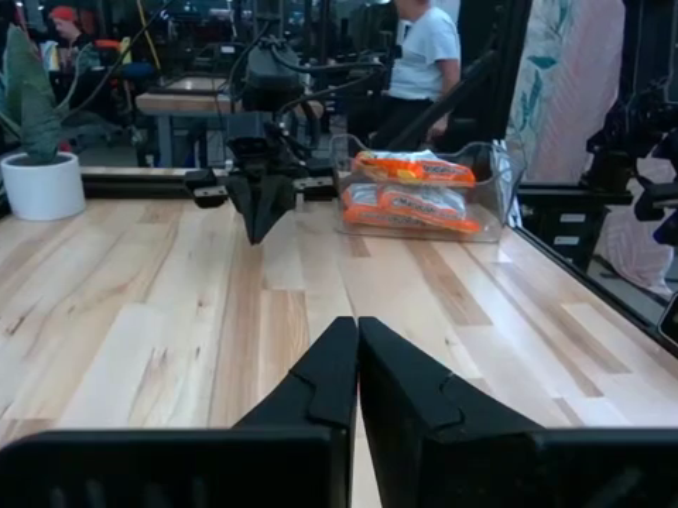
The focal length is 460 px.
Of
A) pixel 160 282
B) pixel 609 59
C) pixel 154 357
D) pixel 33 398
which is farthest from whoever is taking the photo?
pixel 609 59

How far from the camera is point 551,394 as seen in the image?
1.231 ft

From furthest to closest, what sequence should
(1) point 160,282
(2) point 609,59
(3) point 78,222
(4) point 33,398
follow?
(2) point 609,59
(3) point 78,222
(1) point 160,282
(4) point 33,398

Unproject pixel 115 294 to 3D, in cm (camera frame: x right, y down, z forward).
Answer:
(-23.3, 4.2, 46.1)

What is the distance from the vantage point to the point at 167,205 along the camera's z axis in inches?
28.15

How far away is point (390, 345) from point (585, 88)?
12.736 feet

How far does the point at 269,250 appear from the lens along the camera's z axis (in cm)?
59.0

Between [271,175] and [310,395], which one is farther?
[271,175]

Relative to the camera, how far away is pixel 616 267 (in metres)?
3.246

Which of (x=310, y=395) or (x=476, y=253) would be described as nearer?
(x=310, y=395)

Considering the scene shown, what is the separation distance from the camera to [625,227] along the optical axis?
3.171 m

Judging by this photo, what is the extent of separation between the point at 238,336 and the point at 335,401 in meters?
0.363

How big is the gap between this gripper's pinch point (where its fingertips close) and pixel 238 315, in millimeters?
352

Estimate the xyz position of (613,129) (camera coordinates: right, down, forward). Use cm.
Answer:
(48.7, -22.2, 83.7)

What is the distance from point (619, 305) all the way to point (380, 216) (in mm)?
309

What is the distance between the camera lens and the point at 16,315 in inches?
16.25

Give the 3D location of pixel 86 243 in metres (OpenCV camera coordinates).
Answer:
(-0.323, -0.014, 0.565)

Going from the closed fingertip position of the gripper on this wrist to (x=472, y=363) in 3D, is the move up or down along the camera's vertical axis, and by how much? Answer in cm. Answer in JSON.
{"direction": "down", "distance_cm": 7.6}

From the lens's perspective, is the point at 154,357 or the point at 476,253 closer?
the point at 154,357

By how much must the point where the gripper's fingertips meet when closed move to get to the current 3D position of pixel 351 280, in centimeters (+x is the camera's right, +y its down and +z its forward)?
(0.9, 1.0, 42.2)

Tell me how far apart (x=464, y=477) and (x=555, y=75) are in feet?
13.957

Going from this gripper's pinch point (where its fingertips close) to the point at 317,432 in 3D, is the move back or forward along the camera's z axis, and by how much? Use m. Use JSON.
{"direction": "back", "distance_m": 0.074}

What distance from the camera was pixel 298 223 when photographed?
68.5 centimetres

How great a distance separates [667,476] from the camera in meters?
0.037

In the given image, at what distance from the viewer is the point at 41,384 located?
335mm

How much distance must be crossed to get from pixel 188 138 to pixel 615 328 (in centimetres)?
226.8

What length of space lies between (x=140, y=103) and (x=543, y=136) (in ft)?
10.292
